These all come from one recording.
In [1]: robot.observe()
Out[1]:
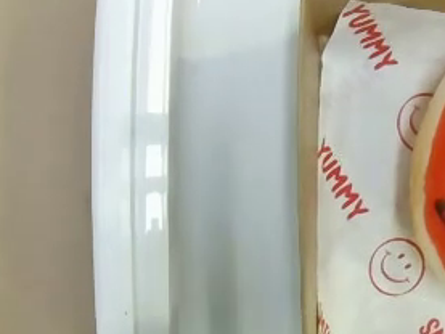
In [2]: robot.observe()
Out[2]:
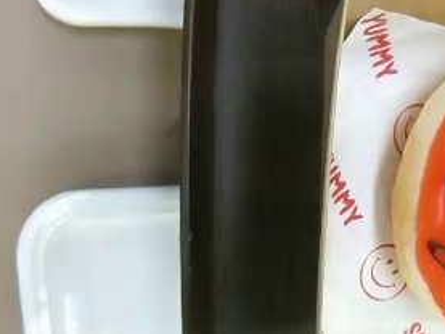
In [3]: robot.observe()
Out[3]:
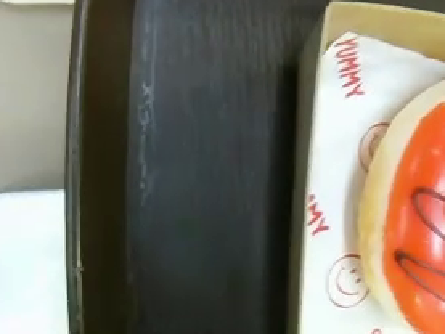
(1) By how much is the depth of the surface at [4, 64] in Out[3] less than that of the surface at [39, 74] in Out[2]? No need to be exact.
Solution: 0.06m
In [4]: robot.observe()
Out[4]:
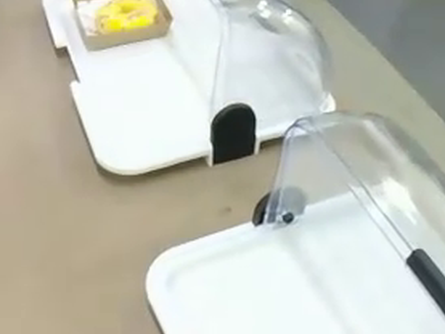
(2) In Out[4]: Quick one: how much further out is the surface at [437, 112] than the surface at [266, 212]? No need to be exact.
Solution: 1.66m
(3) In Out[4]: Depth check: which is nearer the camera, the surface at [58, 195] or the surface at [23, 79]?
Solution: the surface at [58, 195]
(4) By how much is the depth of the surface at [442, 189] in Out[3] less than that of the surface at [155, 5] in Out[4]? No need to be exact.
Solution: 0.71m
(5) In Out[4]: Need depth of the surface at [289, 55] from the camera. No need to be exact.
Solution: 0.64m
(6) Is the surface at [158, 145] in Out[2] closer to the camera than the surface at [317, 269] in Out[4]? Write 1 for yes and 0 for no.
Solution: 1
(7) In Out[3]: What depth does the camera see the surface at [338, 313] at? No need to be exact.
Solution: 0.17m
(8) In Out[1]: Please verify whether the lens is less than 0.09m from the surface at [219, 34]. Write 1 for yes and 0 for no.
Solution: 0
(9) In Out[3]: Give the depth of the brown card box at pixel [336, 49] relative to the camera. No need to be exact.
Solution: 0.17m
